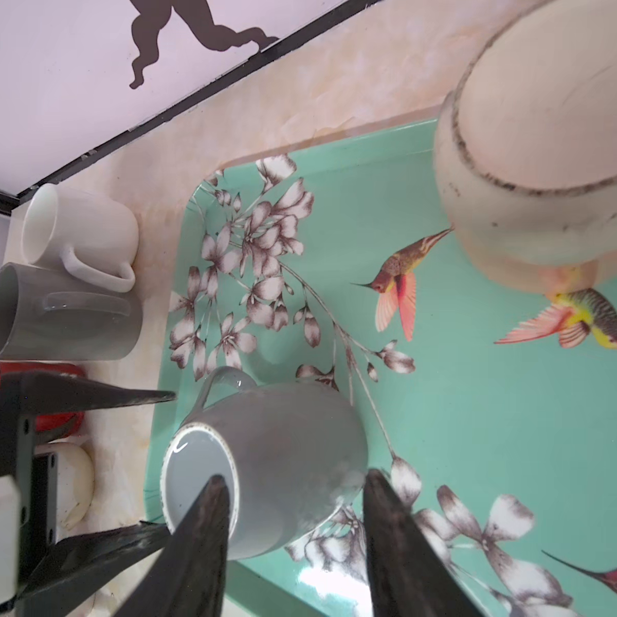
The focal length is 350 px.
Of the two upright gridlines in a rule-of-thirds overlay, which one, right or left, is more distant from the dark grey mug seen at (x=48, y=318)?
=> right
If a wipe transition reveals the image starting from the right edge, is the gripper revealed after or before the dark grey mug?
=> before
